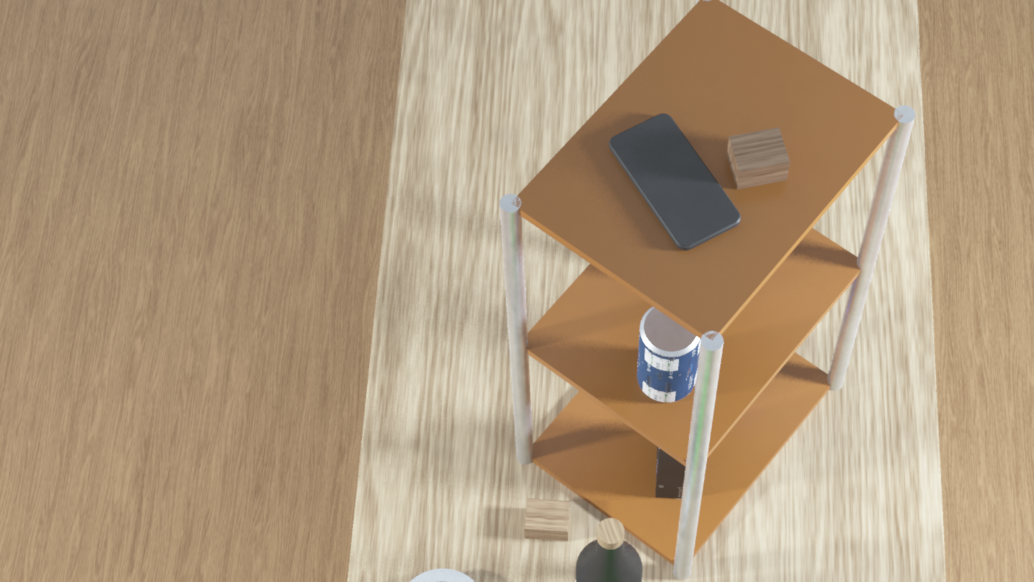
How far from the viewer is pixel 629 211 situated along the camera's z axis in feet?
6.44

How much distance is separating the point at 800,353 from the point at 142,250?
1.46 metres

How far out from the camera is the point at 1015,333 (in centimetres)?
346.0

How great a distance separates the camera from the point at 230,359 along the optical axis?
3.48m

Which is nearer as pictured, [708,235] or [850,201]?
[708,235]

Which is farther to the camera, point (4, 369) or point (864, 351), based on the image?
point (4, 369)

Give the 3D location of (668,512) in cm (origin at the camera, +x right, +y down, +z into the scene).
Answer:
(18.8, 27.6, 246.8)

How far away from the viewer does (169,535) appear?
332.3 cm

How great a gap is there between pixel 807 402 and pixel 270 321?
127.2 cm

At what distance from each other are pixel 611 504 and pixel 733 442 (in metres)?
0.18

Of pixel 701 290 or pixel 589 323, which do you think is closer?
pixel 701 290

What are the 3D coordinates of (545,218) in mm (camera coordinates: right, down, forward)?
(28, -71, 1961)

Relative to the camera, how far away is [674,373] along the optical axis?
213.2 cm

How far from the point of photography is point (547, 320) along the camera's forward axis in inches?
88.76

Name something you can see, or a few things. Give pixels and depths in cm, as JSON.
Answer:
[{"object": "block", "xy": [547, 519], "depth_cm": 244.3}, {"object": "can", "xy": [666, 357], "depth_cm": 210.0}]

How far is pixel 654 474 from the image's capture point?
8.179 ft

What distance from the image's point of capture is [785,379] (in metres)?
2.55

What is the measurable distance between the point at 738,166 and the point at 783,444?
0.66m
